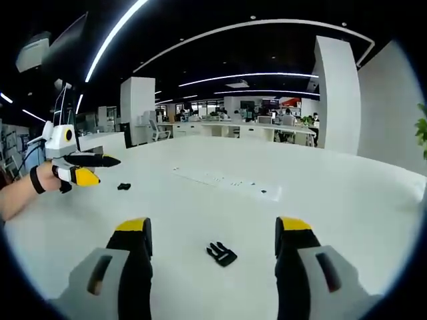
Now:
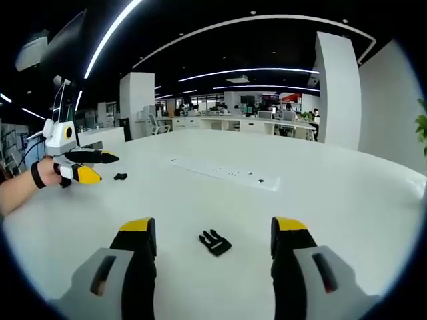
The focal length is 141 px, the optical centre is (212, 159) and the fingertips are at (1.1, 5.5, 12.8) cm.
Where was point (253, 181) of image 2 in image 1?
[255, 192]
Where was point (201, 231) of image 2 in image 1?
[208, 243]
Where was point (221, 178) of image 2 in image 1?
[224, 188]
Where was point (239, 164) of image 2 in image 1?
[242, 173]
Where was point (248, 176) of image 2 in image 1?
[251, 186]
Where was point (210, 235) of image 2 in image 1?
[217, 247]
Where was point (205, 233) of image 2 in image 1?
[212, 245]
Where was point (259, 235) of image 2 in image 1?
[263, 246]
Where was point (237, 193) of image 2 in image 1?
[241, 204]
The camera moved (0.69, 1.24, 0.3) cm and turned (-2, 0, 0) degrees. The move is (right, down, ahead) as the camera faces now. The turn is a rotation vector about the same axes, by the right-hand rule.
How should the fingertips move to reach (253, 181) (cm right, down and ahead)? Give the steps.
Match in image 1: (255, 192)
Lens distortion: small
Corrected for the turn = (255, 192) rotated by (2, 0, 0) degrees = (255, 187)
Shift in y = 187 - 181 = 6 px, too small to triangulate
Depth by eye ≈ 27.5 cm
Right of the camera ≈ 8.1 cm
Down from the camera ≈ 4.5 cm
Offset = (right, down, depth) - fingertips = (8.1, 4.5, 27.5) - (1.1, 5.5, 12.8) = (7.0, -1.0, 14.7) cm
Would closing now pinch that exact spot? no
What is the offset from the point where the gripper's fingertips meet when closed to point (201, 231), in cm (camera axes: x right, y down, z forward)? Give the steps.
Match in image 1: (208, 243)
Lens distortion: too large to triangulate
Depth by eye ≈ 15.3 cm
Right of the camera ≈ -1.4 cm
Down from the camera ≈ 8.7 cm
Offset = (right, down, depth) - fingertips = (-1.4, 8.7, 15.3) - (1.1, 5.5, 12.8) = (-2.5, 3.2, 2.5) cm
Would closing now pinch that exact spot? no
